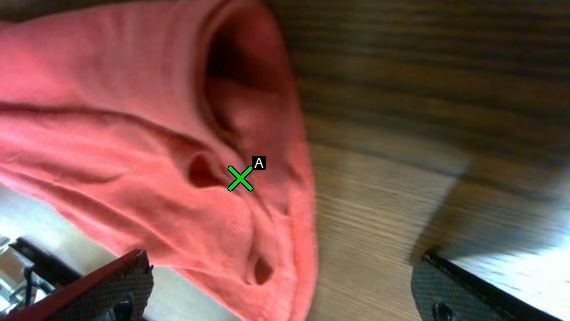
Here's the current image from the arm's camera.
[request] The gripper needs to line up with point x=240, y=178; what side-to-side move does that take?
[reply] From here, 0.6 inches to the left.
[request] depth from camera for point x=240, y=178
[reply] Roughly 4.1 inches from the viewpoint.
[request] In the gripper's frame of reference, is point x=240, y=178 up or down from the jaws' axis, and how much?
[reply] Roughly 0.8 inches up.
